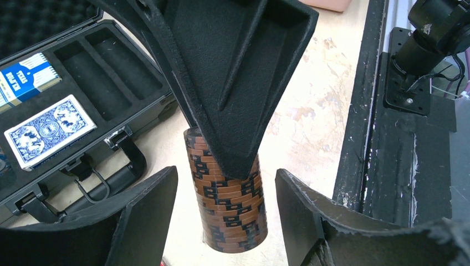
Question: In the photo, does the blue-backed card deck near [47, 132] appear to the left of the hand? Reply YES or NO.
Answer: YES

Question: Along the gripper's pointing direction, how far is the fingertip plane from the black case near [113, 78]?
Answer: approximately 8.3 inches

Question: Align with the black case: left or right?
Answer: left

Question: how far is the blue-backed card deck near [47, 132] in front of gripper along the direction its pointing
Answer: approximately 4.7 inches

